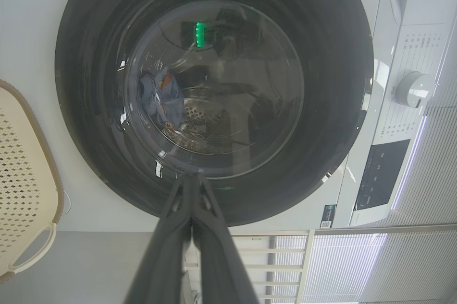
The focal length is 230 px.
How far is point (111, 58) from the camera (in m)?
0.364
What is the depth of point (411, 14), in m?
0.331
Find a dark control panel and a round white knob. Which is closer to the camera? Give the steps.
Dark control panel: pixel (376, 174), depth ≈ 45.7 cm
Round white knob: pixel (414, 88), depth ≈ 36.9 cm
Compare the depths: 36.9 < 45.7
Closer to the camera: round white knob
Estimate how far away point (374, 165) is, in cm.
44.6
